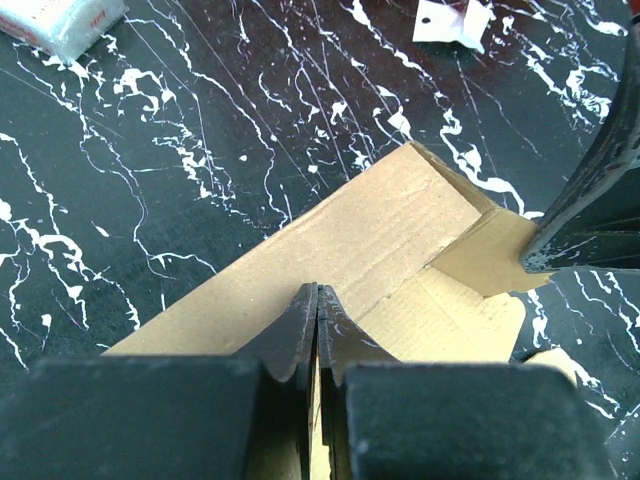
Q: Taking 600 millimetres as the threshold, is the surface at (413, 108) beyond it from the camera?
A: No.
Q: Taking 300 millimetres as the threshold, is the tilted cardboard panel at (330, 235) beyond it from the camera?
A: No.
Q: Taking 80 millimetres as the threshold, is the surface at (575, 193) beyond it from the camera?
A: Yes.
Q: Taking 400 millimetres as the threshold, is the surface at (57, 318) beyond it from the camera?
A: No.
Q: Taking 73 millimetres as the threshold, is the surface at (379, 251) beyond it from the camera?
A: Yes.
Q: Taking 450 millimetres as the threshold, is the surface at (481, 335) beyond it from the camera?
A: No.
